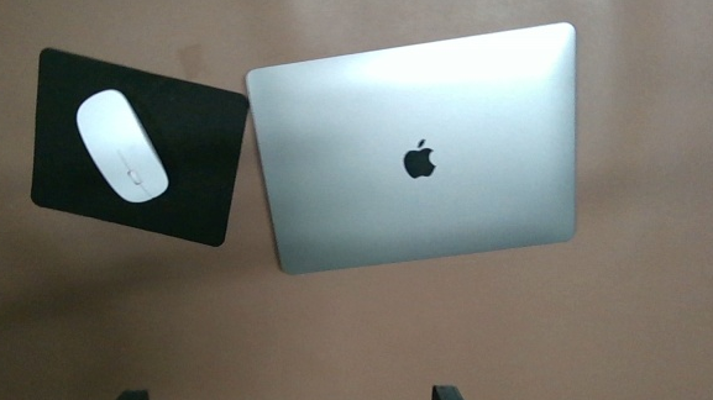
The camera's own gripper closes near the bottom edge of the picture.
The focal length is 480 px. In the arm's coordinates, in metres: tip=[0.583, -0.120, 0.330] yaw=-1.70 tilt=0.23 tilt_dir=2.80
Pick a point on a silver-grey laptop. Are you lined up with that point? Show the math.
Silver-grey laptop: at (420, 151)
Going straight down, the gripper lands at: (328, 178)
Gap right in the image ≈ 0.090 m
Gap up in the image ≈ 0.026 m
Image right, in the arm's axes = (cos(yaw), sin(yaw)) = (cos(-1.70), sin(-1.70)) = (-0.129, -0.992)
Image up, in the arm's axes = (-sin(yaw), cos(yaw)) = (0.992, -0.129)
Move = gap right × image right + gap up × image up = 0.090 × (-0.129, -0.992) + 0.026 × (0.992, -0.129) = (0.014, -0.093) m
New position = tip + move = (0.583, -0.120) + (0.014, -0.093) = (0.597, -0.213) m
Distance to move = √(0.014² + (-0.093)²) = 0.094 m
Lined up (within 0.02 m)? 0.094 ≥ 0.02, so no
